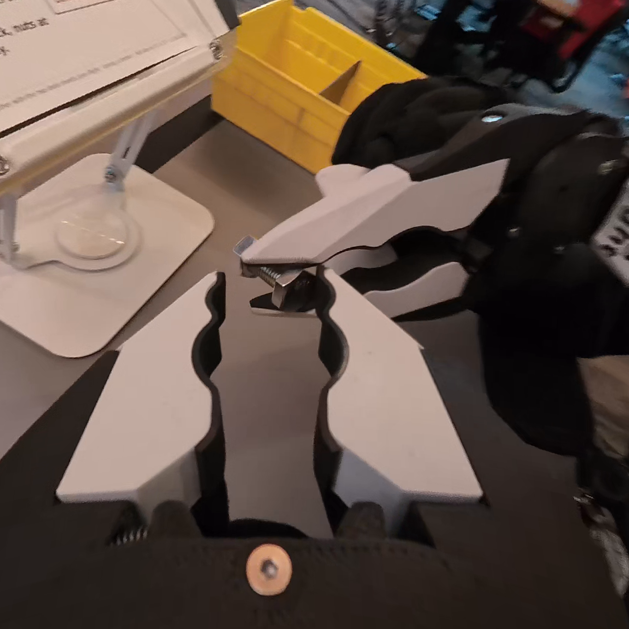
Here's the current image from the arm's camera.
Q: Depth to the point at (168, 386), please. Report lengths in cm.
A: The range from the camera to the point at (168, 386) is 7.9 cm.
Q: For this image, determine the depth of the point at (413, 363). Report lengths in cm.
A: The distance between the lens and the point at (413, 363) is 9.3 cm.
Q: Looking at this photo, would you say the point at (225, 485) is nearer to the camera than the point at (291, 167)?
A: Yep
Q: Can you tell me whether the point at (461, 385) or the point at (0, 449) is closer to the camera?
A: Looking at the point at (461, 385) and the point at (0, 449), what sits nearer the lens is the point at (461, 385).
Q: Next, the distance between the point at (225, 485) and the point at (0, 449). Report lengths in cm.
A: The point at (225, 485) and the point at (0, 449) sit about 16.6 cm from each other.
